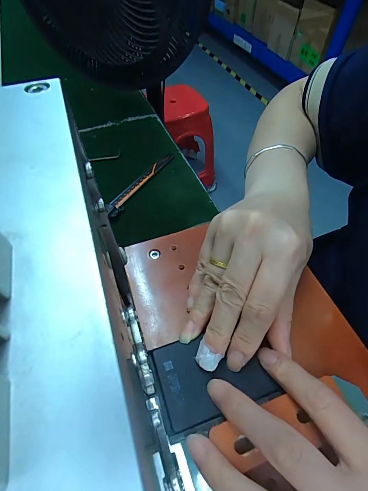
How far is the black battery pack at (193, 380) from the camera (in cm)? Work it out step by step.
Edges: (172, 434), (282, 390)
Real size ≈ 7.3 cm
Apparent size = √((282 - 172)² + (434 - 390)²) = 118 px
Focal length ≈ 270 px
Distance from the camera = focal length × real size / apparent size = 270 × 7.3 / 118 = 16.7 cm
